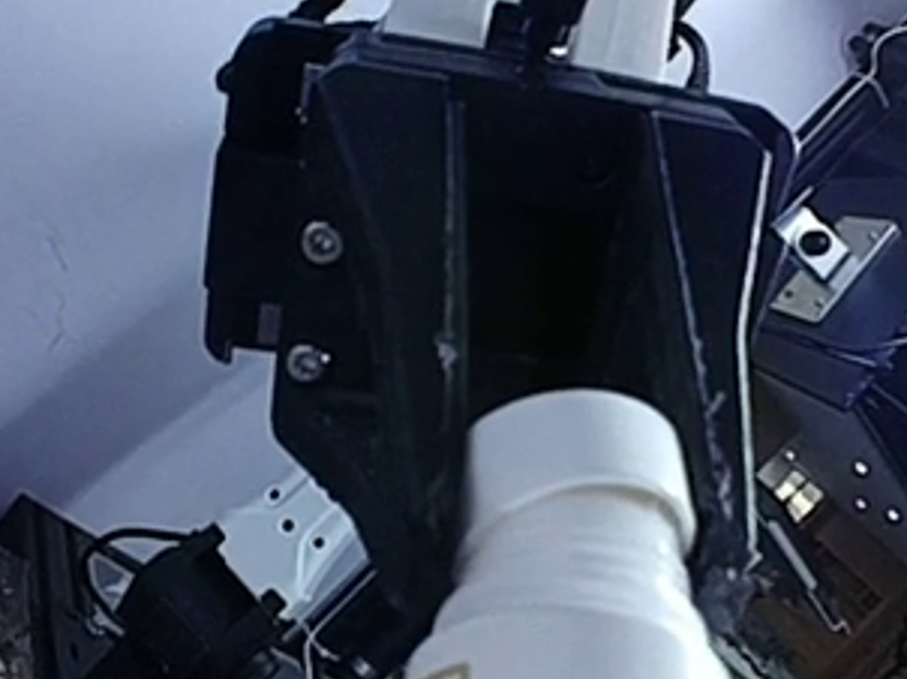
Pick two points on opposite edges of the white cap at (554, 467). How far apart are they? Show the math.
Real span ≈ 2.4 cm
Edges: (466, 464), (685, 473)
Span in the image = √((685 - 466)² + (473 - 464)²) = 219 px
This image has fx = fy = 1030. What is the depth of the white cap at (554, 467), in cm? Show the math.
Distance = focal length × real span / span in the image = 1030 × 2.4 / 219 = 11.3 cm
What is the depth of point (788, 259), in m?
0.887
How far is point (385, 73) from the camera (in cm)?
14.9
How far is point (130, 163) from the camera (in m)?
0.629
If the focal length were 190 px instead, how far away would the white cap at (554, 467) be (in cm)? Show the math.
Distance = focal length × real span / span in the image = 190 × 2.4 / 219 = 2.1 cm
